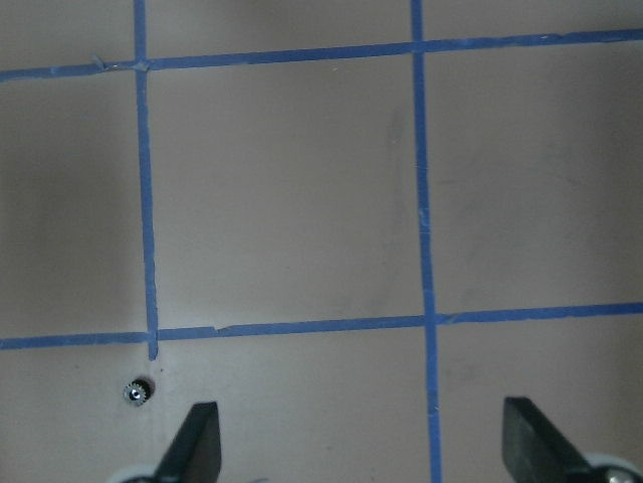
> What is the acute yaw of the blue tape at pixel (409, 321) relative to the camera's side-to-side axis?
About 3°
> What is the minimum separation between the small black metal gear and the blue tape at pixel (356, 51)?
About 27 cm
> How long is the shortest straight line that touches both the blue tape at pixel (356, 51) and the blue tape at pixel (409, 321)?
About 23 cm
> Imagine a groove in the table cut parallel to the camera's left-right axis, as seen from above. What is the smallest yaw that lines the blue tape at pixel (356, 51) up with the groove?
About 3°
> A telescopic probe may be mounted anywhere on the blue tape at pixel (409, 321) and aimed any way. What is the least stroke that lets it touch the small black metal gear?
About 4 cm
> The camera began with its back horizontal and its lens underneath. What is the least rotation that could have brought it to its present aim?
About 2°
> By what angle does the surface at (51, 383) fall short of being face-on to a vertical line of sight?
About 0°
